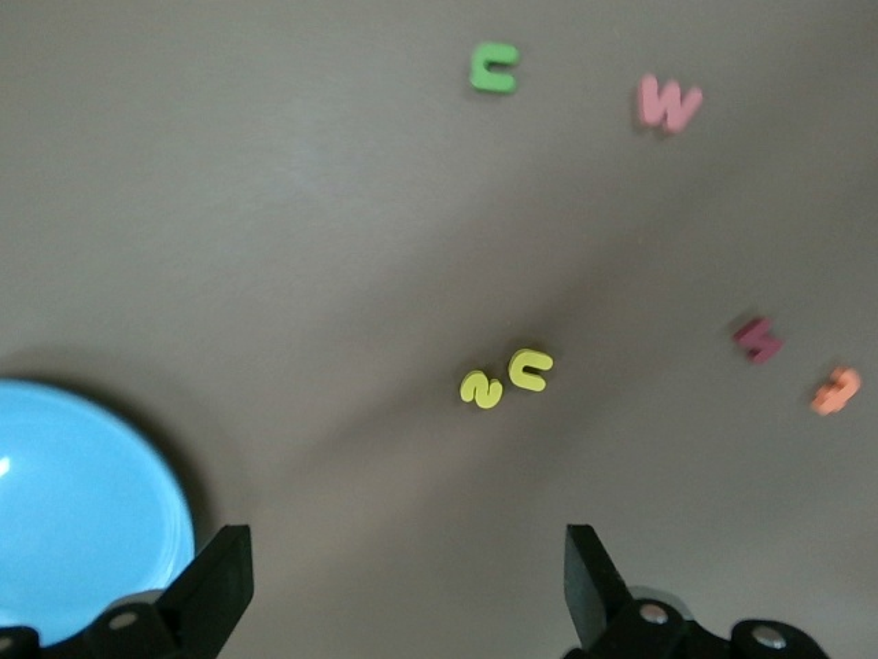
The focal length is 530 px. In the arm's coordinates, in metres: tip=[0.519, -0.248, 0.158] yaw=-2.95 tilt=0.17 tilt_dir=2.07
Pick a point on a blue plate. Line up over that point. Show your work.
Blue plate: pixel (82, 510)
Going straight down, the gripper lands at: (411, 368)
Error right in the image ≈ -0.206 m
Error up in the image ≈ -0.080 m
Image right, in the arm's axes = (cos(yaw), sin(yaw)) = (cos(-2.95), sin(-2.95)) = (-0.982, -0.190)
Image up, in the arm's axes = (-sin(yaw), cos(yaw)) = (0.190, -0.982)
Move = error right × image right + error up × image up = -0.206 × (-0.982, -0.190) + (-0.080) × (0.190, -0.982) = (0.187, 0.118) m
Target = tip + move = (0.519, -0.248) + (0.187, 0.118) = (0.706, -0.130) m
Distance to move = √(0.187² + 0.118²) = 0.221 m
Lined up already (within 0.02 m)? 0.221 ≥ 0.02, so no
